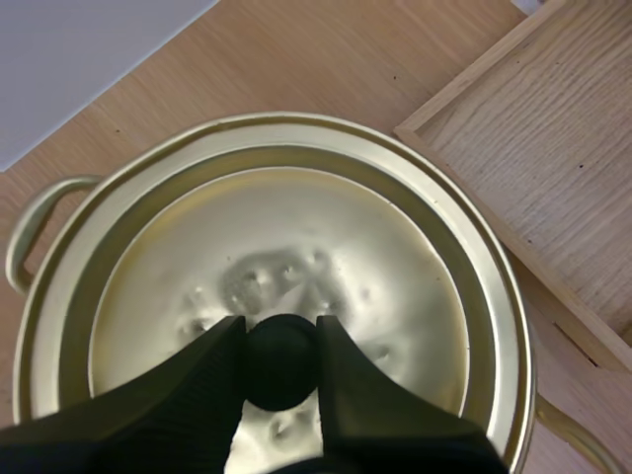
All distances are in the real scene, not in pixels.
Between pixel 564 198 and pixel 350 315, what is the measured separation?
14.3 centimetres

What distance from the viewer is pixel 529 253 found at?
0.606 feet

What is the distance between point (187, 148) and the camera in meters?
0.14

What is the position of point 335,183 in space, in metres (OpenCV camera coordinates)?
(0.005, -0.020, 0.143)

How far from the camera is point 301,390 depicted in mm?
119

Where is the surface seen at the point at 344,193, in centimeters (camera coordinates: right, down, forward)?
(0.8, -1.6, 14.3)

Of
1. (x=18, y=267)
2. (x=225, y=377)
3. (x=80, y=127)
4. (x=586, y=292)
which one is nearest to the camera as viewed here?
(x=225, y=377)

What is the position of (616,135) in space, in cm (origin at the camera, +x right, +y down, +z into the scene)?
(16.1, -5.5, 20.8)

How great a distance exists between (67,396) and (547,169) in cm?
24.0

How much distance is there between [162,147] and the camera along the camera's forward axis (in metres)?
0.14

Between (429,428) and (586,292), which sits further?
(586,292)

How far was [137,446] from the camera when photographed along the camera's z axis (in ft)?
0.21

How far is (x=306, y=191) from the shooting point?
14.3 cm

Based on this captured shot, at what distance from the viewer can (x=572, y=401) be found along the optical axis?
0.636ft

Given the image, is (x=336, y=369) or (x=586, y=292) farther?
(x=586, y=292)

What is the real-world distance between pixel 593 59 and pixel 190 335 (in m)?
0.26

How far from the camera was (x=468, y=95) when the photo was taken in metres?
0.21

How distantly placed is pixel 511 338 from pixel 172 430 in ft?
0.36

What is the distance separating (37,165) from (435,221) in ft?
0.78

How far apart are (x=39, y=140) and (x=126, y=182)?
148mm

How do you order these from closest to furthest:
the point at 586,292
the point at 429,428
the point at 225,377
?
the point at 429,428, the point at 225,377, the point at 586,292

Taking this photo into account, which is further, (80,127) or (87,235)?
(80,127)

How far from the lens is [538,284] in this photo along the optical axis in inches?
7.32
